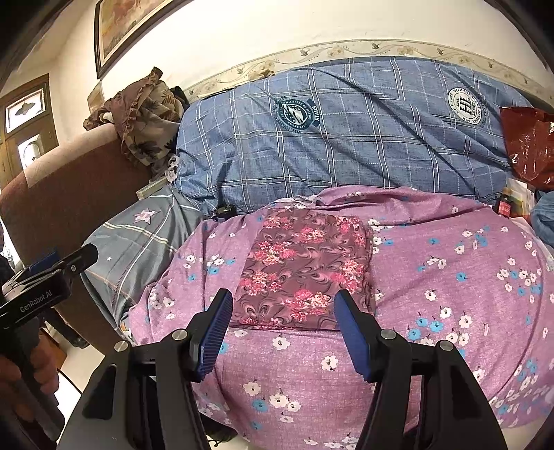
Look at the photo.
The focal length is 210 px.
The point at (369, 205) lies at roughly 496 mm from the camera.
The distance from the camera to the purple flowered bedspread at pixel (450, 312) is 231 mm.
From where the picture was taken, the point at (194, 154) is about 695 mm away.
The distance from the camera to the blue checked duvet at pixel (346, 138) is 523 mm.
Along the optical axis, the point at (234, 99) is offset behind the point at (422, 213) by 198 mm.
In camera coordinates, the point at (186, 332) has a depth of 75 mm.
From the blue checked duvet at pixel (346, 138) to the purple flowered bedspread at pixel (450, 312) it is 488 mm.
